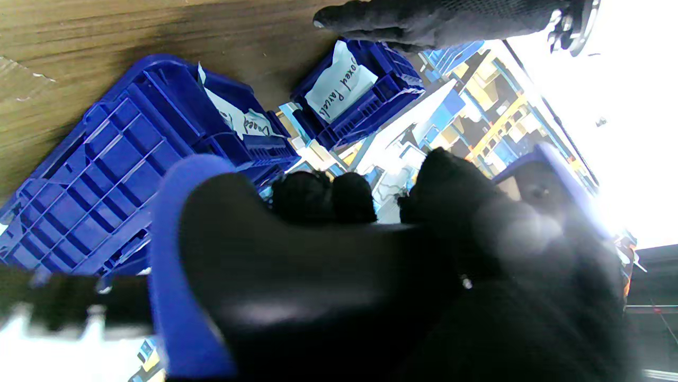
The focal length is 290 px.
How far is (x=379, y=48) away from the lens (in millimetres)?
502

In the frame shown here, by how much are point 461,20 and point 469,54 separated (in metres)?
1.059

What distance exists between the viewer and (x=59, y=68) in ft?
0.775

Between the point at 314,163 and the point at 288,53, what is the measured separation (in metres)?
0.282

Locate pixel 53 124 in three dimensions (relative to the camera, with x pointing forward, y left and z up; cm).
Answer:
(28.0, 28.6, 6.1)

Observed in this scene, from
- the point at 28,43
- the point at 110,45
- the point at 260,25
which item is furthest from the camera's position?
the point at 260,25

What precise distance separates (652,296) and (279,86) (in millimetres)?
2953

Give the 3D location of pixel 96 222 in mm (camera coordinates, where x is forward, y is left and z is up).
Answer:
(274, 238, -33)

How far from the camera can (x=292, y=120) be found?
61.8cm

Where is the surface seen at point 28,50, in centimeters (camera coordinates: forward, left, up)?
(21.0, 23.4, 10.2)

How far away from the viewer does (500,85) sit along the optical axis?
110.3 centimetres

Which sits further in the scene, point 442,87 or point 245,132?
point 442,87

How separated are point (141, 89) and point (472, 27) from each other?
268 mm

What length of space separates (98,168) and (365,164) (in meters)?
0.593

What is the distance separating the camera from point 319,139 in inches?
23.17

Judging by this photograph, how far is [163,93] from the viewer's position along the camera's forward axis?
0.242 meters

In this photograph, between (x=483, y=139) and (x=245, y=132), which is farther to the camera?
(x=483, y=139)

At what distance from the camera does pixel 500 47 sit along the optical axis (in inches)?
42.82

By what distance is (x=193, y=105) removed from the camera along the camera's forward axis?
281 mm

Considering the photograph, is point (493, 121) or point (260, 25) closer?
point (260, 25)

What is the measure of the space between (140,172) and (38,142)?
5.21 inches

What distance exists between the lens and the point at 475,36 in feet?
0.709

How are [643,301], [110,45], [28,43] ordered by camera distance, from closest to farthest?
[28,43] < [110,45] < [643,301]
